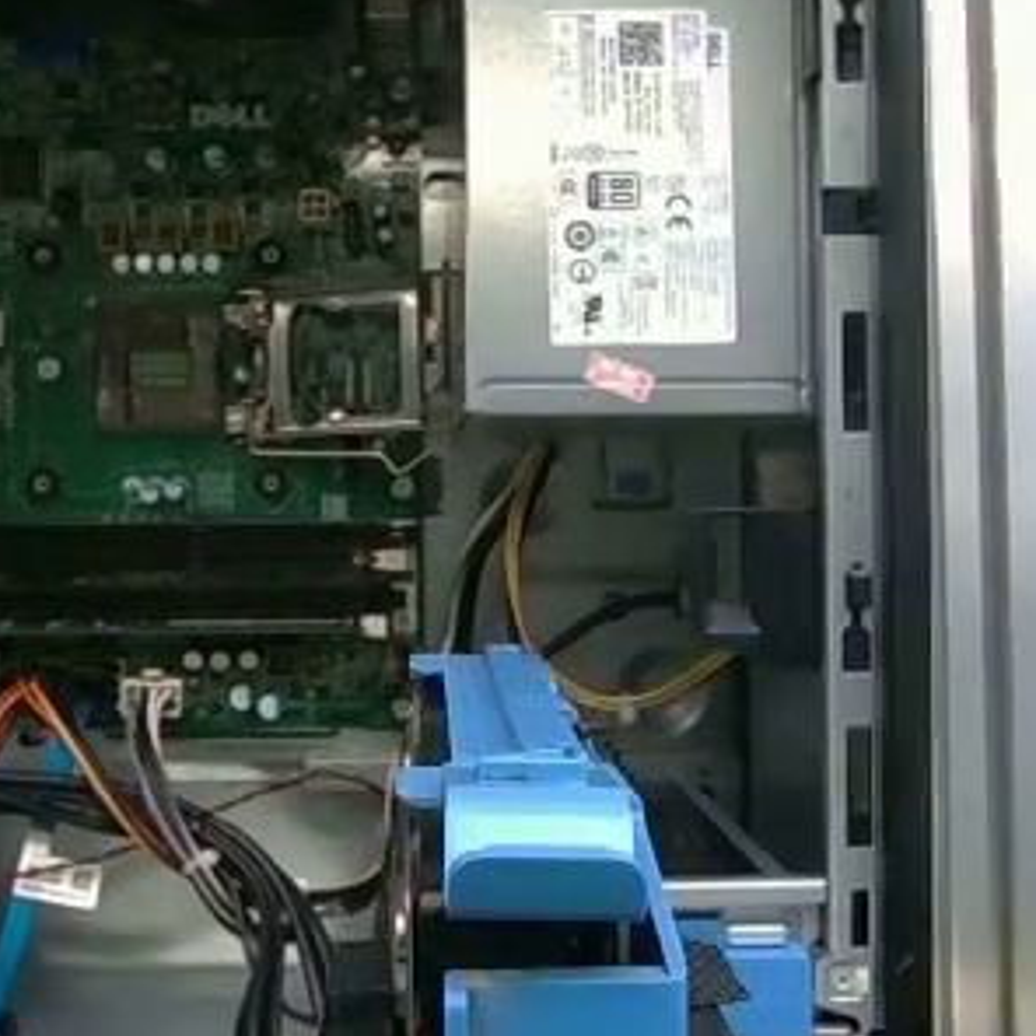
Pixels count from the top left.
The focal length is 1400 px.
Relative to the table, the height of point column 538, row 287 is 156 mm.
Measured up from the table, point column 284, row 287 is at 16 mm.
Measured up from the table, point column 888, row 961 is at 169 mm.
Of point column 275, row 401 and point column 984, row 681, point column 984, row 681 is lower.
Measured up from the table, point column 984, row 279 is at 0 mm.
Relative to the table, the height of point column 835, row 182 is 167 mm.
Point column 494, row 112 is 155 mm above the table.
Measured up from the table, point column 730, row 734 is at 18 mm.
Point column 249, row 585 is 21 mm above the table.
